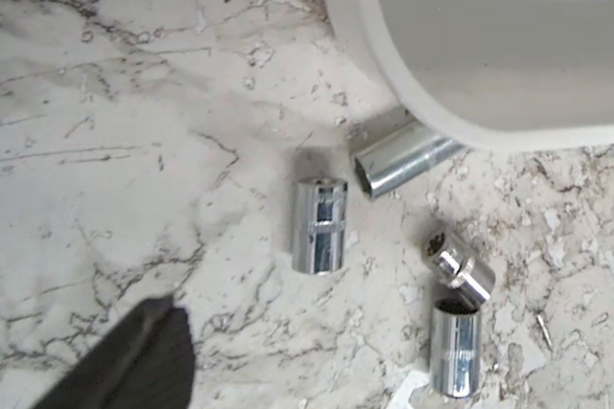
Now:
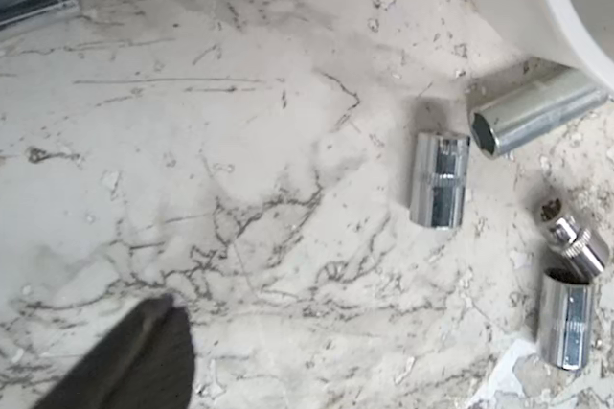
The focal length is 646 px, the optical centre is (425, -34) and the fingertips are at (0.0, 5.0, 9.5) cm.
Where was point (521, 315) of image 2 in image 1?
[415, 347]
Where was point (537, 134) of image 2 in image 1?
[417, 173]
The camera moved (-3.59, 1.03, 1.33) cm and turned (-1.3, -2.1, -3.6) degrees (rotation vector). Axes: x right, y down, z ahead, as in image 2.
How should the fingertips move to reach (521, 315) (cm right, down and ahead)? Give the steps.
Match in image 1: (415, 347)
Lens distortion: small
Without the rotation = (415, 347) rotated by (1.3, 2.1, 3.6) degrees = (416, 327)
Parallax in x = 416 - 521 = -105 px
Pixels from centre = 416 - 425 = -9 px
Depth = (focal length * move right - pixels from centre * move ahead) / parallax = (646 * (-3.59) - (-9) * 1.33) / (-105) = (-2319.14 - (-11.97)) / (-105) = -2307.17 / (-105) = 22.0 cm
Right of the camera ≈ 3.3 cm
Down from the camera ≈ 11.1 cm
From the fingertips = (right, down, depth) - fingertips = (3.3, 11.1, 22.0) - (0.0, 5.0, 9.5) = (3.3, 6.1, 12.5) cm
Between the fingers? no
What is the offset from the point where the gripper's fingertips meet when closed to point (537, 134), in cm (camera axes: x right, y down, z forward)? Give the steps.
Match in image 1: (417, 173)
Lens distortion: small
Without the rotation = (417, 173) rotated by (1.3, 2.1, 3.6) degrees = (428, 157)
Parallax in x = 428 - 537 = -109 px
Pixels from centre = 428 - 425 = 3 px
Depth = (focal length * move right - pixels from centre * move ahead) / parallax = (646 * (-3.59) - 3 * 1.33) / (-109) = (-2319.14 - 3.99) / (-109) = -2323.13 / (-109) = 21.3 cm
Right of the camera ≈ 3.7 cm
Down from the camera ≈ 5.2 cm
From the fingertips = (right, down, depth) - fingertips = (3.7, 5.2, 21.3) - (0.0, 5.0, 9.5) = (3.7, 0.2, 11.8) cm
Between the fingers? no
